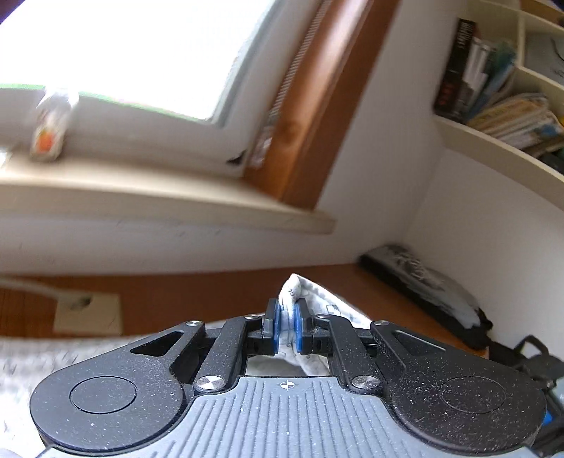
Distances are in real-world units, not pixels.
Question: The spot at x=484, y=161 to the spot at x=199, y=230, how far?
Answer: That's roughly 87.3 cm.

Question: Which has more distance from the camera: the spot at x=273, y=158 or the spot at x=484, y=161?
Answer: The spot at x=484, y=161 lies farther out.

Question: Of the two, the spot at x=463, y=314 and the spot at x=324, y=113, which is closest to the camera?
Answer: The spot at x=324, y=113 is closer to the camera.

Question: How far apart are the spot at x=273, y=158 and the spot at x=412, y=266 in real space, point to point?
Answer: It comes to 50.0 cm.

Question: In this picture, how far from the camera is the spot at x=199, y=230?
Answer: Close to 30.4 cm.

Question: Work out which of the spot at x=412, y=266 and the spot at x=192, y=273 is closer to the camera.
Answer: The spot at x=192, y=273 is closest.

